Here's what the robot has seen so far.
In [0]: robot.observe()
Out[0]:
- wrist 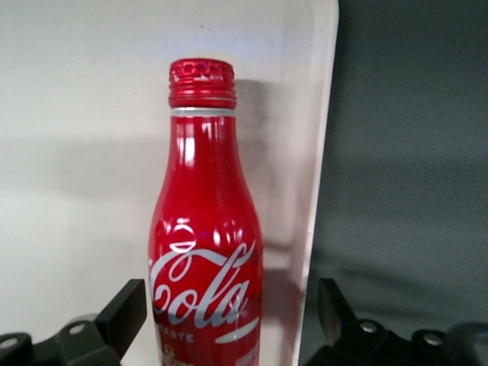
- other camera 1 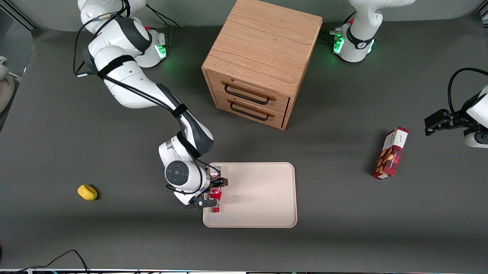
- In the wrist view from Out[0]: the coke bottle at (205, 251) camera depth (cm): 11.5
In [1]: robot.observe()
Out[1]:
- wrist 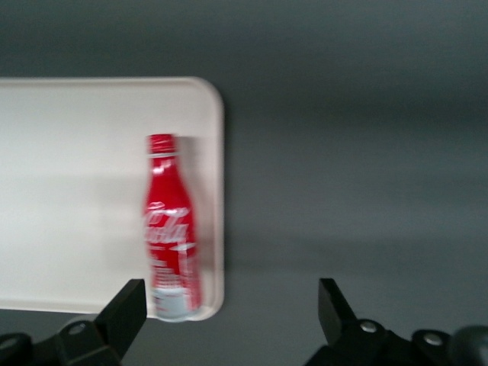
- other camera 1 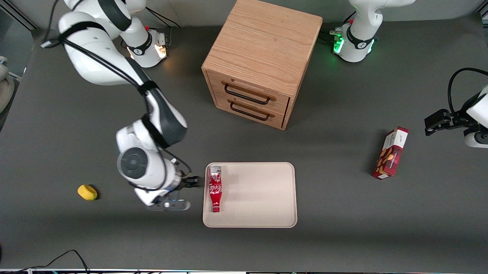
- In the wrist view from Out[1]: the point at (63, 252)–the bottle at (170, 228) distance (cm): 16.3
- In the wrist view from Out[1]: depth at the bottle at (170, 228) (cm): 28.4
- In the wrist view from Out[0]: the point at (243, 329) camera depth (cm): 12.6
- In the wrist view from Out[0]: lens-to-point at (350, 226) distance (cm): 16.0
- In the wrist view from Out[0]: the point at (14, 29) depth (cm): 16.3
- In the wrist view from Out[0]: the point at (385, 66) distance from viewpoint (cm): 14.5
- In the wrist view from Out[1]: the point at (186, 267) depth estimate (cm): 29.3
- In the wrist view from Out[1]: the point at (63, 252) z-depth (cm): 34.8
